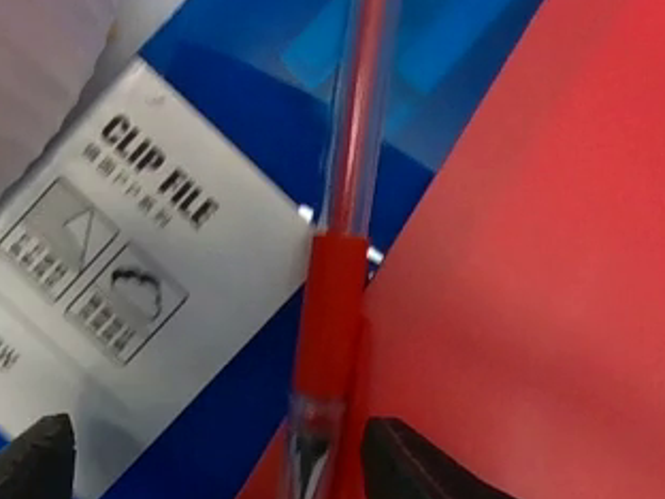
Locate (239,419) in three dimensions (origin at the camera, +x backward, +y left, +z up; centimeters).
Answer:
(-16.1, 1.8, -3.3)

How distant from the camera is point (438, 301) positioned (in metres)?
0.163

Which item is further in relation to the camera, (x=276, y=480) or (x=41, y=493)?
(x=276, y=480)

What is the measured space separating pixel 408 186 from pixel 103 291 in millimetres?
62

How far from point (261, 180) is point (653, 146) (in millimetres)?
74

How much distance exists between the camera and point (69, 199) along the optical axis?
0.512 feet

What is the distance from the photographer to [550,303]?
0.164m

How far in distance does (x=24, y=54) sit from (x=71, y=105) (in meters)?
0.040

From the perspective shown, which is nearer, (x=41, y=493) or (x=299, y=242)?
(x=41, y=493)

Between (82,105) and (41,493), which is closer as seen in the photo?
(41,493)

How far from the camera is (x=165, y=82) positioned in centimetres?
16.0

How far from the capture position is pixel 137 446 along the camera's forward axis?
158mm

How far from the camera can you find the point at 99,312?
157 millimetres

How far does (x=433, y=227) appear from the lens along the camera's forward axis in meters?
0.164

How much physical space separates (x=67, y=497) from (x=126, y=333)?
0.111 ft

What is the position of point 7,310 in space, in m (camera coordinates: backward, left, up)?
(-0.155, 0.062, -0.012)

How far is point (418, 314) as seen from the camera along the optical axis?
163mm

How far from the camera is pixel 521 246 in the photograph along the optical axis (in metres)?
0.165

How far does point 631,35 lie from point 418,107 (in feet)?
0.137

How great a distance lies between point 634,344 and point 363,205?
0.191 ft

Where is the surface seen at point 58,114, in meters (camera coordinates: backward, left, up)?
(-0.141, 0.047, 0.023)
